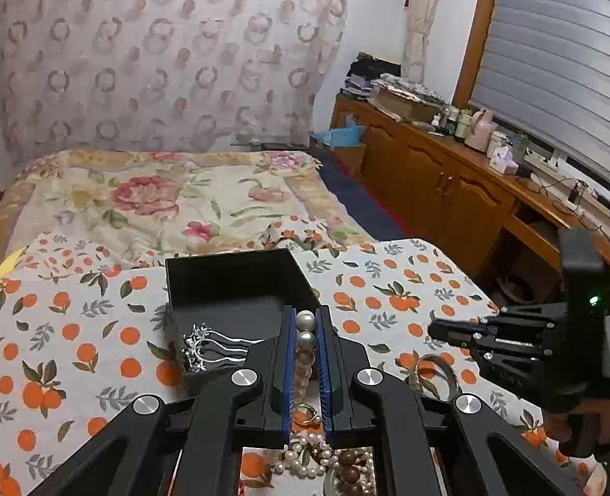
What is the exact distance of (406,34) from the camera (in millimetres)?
1783

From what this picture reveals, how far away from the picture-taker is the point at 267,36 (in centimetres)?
169.0

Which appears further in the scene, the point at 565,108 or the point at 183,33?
the point at 183,33

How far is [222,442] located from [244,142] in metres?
2.22

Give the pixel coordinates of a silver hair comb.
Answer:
(209, 345)

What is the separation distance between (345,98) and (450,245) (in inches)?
50.65

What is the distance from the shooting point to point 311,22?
171.4 cm

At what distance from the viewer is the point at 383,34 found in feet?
6.37

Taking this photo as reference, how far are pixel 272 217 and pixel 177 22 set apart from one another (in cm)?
144.0

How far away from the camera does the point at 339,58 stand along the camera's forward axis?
6.511 feet

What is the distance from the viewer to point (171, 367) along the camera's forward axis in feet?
0.83

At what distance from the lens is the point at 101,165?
1064 mm

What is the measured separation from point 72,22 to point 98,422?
2.05m

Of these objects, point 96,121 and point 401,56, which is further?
point 401,56

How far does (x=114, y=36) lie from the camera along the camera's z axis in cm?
128.7

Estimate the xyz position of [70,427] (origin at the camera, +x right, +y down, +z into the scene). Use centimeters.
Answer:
(-19.1, 14.8, 17.5)

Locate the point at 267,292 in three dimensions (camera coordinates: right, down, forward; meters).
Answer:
(-0.041, 0.050, 0.349)

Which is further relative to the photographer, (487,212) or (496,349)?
(487,212)
